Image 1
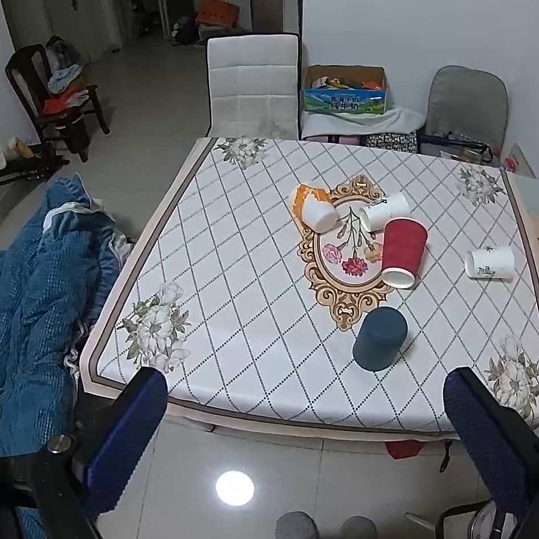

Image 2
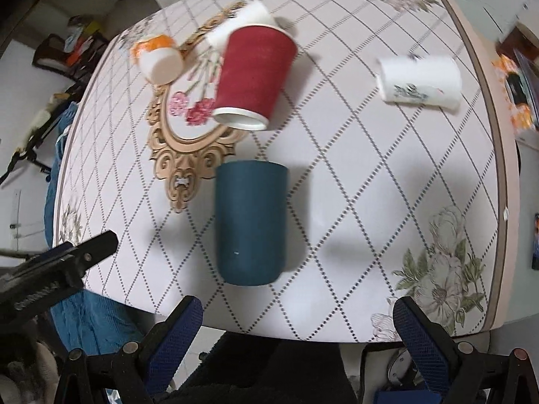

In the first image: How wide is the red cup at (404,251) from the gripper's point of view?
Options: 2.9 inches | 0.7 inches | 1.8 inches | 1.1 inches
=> 2.9 inches
